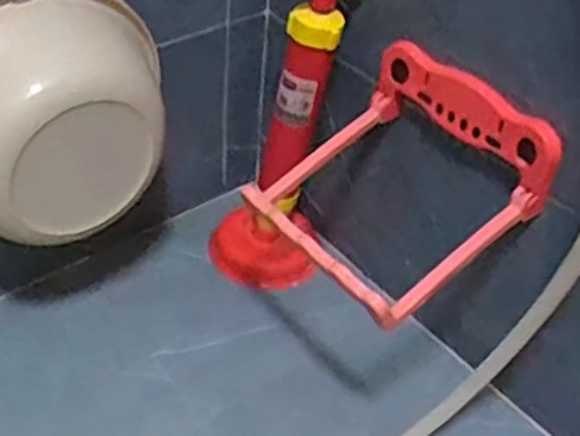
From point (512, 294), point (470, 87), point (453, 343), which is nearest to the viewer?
point (470, 87)

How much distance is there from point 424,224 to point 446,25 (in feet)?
0.807

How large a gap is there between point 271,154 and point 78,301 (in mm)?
304

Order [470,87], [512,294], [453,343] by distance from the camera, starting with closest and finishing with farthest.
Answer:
[470,87] < [512,294] < [453,343]

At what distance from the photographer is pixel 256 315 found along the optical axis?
3.273 ft

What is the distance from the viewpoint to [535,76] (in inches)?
30.04

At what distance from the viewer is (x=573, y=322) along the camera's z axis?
0.843 m

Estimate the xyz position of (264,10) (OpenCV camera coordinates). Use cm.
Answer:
(-3.3, -26.7, 106.0)

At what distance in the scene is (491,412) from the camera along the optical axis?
0.930 metres

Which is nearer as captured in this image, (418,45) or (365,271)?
(418,45)

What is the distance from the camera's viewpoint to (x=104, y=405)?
2.972ft

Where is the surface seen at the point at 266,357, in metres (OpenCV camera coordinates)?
(-0.028, 0.163, 0.956)

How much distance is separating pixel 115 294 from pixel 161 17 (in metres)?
0.346

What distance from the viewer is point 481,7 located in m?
0.782

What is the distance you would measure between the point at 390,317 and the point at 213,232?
41.4 cm

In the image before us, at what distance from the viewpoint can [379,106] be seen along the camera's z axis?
36.18 inches

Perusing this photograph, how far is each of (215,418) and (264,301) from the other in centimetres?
17.0

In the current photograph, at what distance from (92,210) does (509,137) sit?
42.4 cm

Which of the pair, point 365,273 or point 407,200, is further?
point 365,273

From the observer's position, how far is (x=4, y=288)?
0.993 m

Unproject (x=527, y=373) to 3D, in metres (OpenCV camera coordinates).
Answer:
(0.262, 0.172, 0.912)

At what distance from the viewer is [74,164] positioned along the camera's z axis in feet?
2.725

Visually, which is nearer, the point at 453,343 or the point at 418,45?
the point at 418,45
